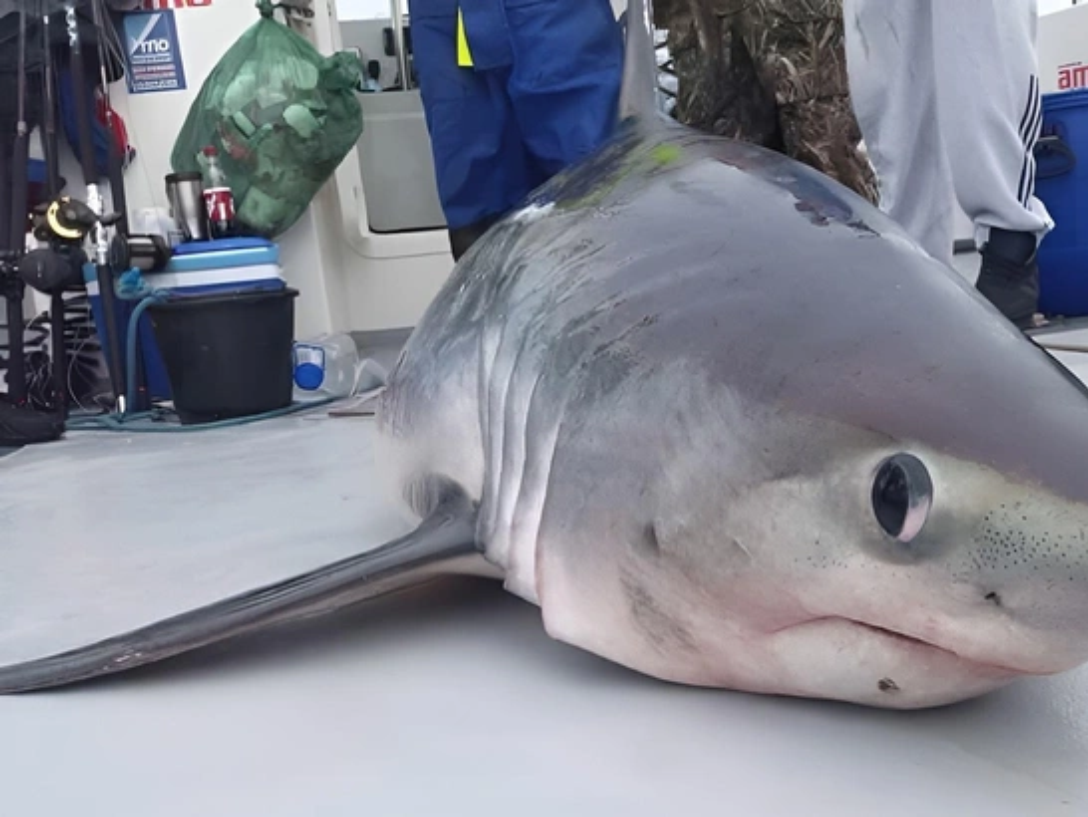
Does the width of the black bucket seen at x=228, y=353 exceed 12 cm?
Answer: Yes.
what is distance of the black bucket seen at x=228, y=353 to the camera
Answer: About 422 cm.
